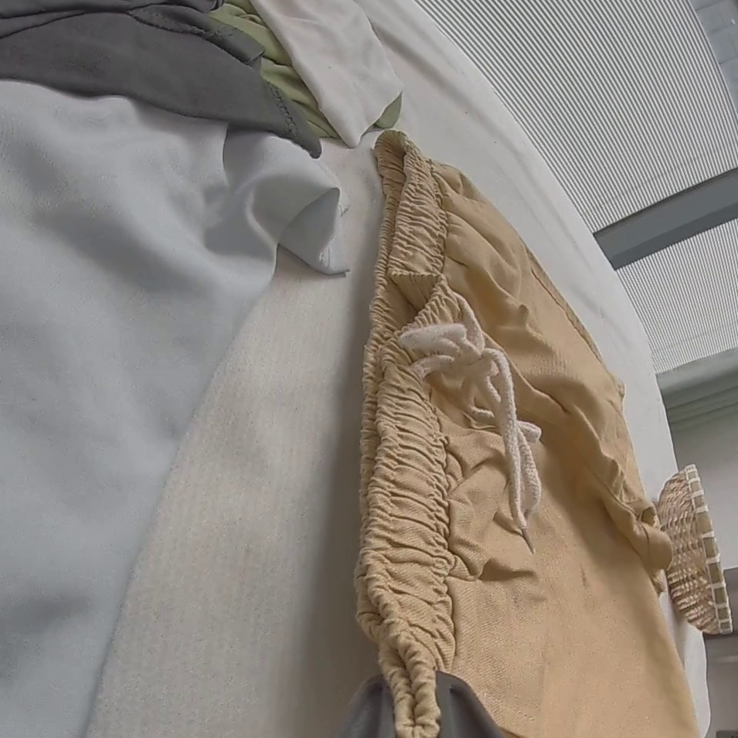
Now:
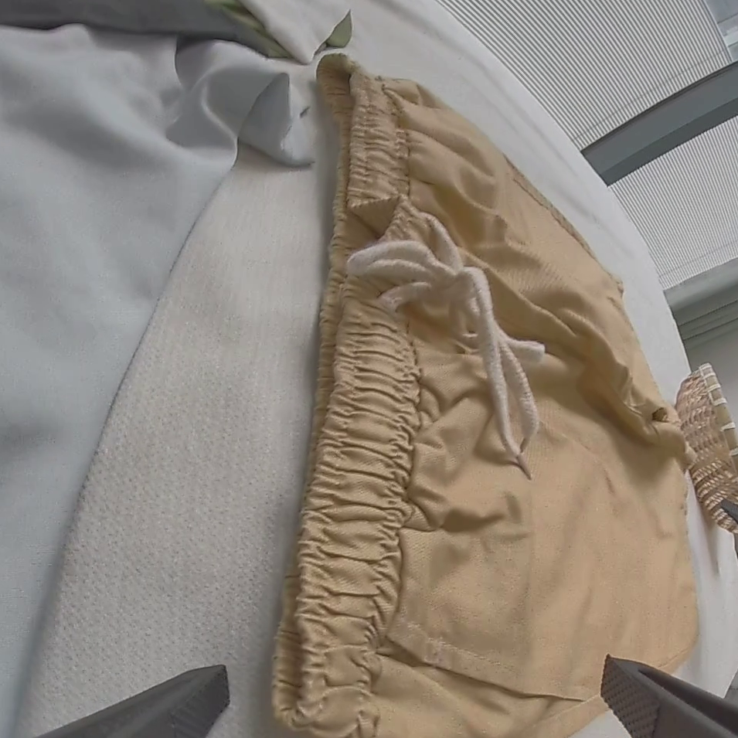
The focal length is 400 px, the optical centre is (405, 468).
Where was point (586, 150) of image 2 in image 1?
[599, 233]
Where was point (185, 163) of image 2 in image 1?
[221, 282]
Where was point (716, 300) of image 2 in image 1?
[707, 387]
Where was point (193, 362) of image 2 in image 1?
[214, 507]
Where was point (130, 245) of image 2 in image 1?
[161, 381]
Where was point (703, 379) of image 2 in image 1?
[687, 484]
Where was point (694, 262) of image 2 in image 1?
[690, 349]
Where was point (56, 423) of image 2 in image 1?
[81, 595]
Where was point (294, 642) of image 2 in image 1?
moved
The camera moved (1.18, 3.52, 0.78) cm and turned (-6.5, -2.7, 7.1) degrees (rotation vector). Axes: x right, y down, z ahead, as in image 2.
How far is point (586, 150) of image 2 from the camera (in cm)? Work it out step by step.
In image 1: (599, 233)
Lens distortion: too large to triangulate
Depth by eye ≈ 107.7 cm
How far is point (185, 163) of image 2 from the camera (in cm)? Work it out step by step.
In image 1: (221, 282)
Lens distortion: too large to triangulate
Depth by eye ≈ 9.9 cm
